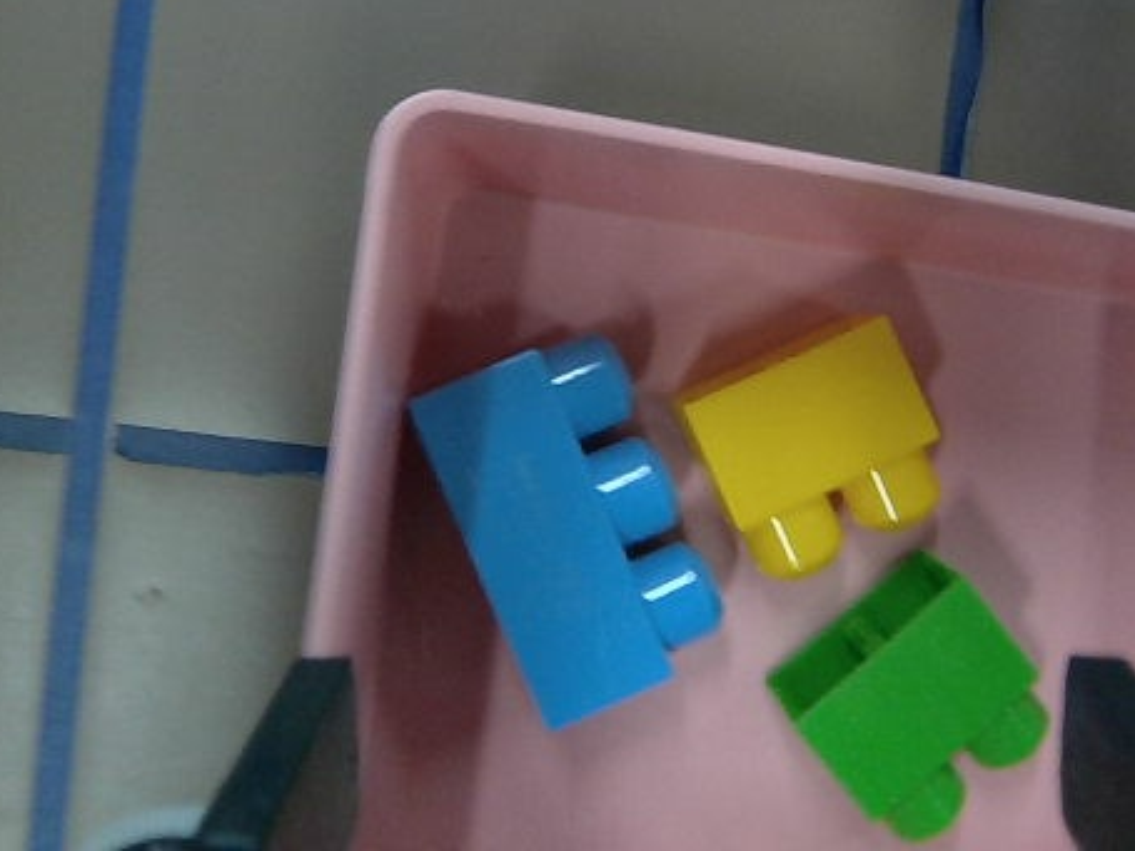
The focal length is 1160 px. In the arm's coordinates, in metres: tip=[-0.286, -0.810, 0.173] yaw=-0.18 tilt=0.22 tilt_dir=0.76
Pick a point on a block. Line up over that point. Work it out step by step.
Block: pixel (552, 512)
Where the gripper would land: (607, 508)
Error right in the image ≈ -0.015 m
Error up in the image ≈ -0.001 m
Image right, in the arm's axes = (cos(yaw), sin(yaw)) = (cos(-0.18), sin(-0.18)) = (0.984, -0.179)
Image up, in the arm's axes = (-sin(yaw), cos(yaw)) = (0.179, 0.984)
Move = error right · image right + error up · image up = -0.015 · (0.984, -0.179) + (-0.001) · (0.179, 0.984) = (-0.015, 0.002) m
Goal = tip + move = (-0.286, -0.810) + (-0.015, 0.002) = (-0.301, -0.808) m
Length of the move = √((-0.015)² + 0.002²) = 0.015 m
Lined up before the move (within 0.02 m)? 0.015 < 0.02, so yes
